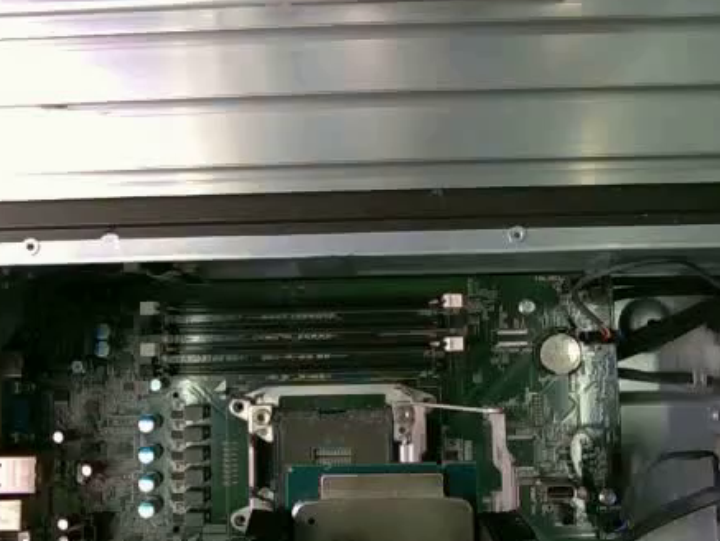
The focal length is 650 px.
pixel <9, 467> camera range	29.2 centimetres
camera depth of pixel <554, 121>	36.6 centimetres
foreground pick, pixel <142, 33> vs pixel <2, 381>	pixel <2, 381>
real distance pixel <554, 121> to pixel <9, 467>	32.9 centimetres
